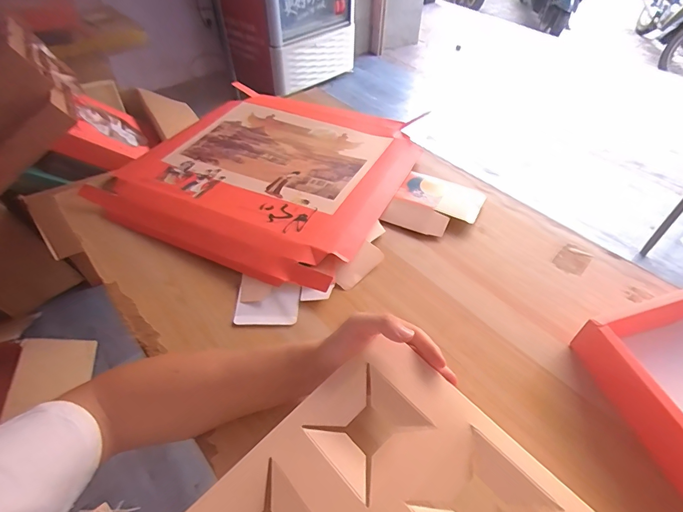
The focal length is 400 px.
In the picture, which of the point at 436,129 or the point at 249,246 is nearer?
the point at 249,246

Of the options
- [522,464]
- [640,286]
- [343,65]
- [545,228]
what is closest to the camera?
[522,464]

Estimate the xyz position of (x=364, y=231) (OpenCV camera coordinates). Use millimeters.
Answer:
(36, -38, 606)

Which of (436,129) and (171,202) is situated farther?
(436,129)

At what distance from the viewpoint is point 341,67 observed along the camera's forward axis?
2.40m

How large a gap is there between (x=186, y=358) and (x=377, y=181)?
1.367ft

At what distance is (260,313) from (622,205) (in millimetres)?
1814

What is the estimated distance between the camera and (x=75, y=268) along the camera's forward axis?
51.51 inches

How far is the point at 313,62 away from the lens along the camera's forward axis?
2.21 m

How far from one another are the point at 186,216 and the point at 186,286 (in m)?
0.12

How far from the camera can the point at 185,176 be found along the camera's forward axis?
69.2 cm

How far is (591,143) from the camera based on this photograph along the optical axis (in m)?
2.23

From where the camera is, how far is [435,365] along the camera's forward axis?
0.39 meters

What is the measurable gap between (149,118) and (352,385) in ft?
4.45

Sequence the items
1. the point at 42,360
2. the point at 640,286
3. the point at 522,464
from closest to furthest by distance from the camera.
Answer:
the point at 522,464
the point at 640,286
the point at 42,360

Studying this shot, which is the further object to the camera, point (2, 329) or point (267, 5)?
point (267, 5)

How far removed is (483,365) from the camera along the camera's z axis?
483mm

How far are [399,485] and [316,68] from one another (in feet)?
7.50

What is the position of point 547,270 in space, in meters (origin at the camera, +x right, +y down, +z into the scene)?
(0.302, 0.022, 0.579)

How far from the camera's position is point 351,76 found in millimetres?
2448

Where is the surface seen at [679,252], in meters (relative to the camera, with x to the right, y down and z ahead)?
(1.379, -0.013, 1.614)

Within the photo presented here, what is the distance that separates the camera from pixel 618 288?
0.55m

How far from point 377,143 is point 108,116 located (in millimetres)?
953
